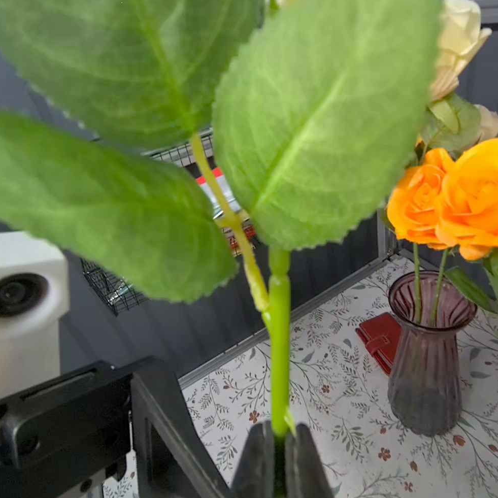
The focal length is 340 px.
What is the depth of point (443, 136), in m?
0.27
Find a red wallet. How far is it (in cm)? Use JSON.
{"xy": [377, 330], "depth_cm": 63.3}
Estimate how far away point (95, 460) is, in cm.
17.1
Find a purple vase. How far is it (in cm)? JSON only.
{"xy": [425, 374], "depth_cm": 43.0}
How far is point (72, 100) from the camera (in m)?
0.06
